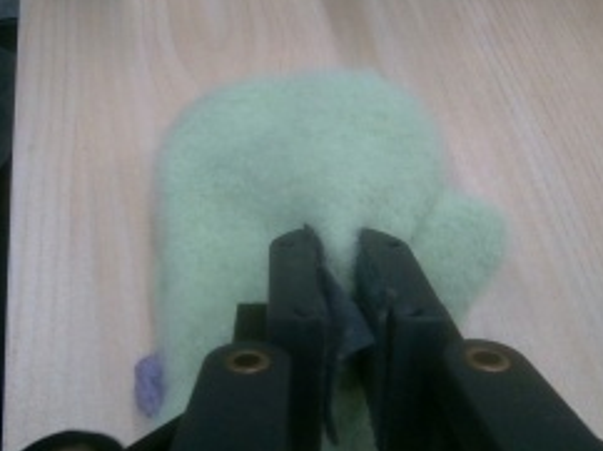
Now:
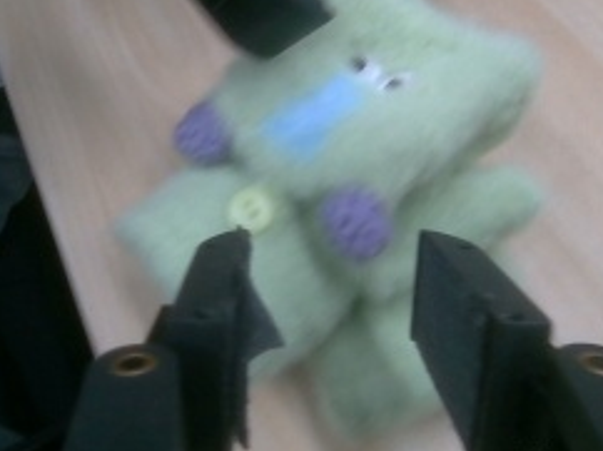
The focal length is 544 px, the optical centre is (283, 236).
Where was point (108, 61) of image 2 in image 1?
[139, 19]
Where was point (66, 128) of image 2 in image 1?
[65, 85]
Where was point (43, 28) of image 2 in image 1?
out of view
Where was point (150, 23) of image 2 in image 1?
out of view
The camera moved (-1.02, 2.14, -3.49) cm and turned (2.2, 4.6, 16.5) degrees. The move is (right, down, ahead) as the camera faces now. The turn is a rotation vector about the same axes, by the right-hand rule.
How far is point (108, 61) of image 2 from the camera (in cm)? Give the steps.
In image 1: (139, 19)
Lens distortion: small
Without the rotation = (139, 19) rotated by (-2.2, -4.6, -16.5) degrees = (40, 93)
Parallax in x = 40 - 108 = -68 px
Pixels from centre = 40 - 283 = -243 px
Depth = (focal length · move right - pixels from centre · move ahead) / parallax = (544 · (-1.02) - (-243) · (-3.49)) / (-68) = (-554.88 - 848.07) / (-68) = -1402.95 / (-68) = 20.6 cm
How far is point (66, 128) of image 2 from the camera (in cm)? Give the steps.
In image 1: (65, 85)
Lens distortion: small
Without the rotation = (65, 85) rotated by (-2.2, -4.6, -16.5) degrees = (-18, 178)
Parallax in x = -18 - 66 = -84 px
Pixels from centre = -18 - 283 = -301 px
Depth = (focal length · move right - pixels from centre · move ahead) / parallax = (544 · (-1.02) - (-301) · (-3.49)) / (-84) = (-554.88 - 1050.49) / (-84) = -1605.37 / (-84) = 19.1 cm
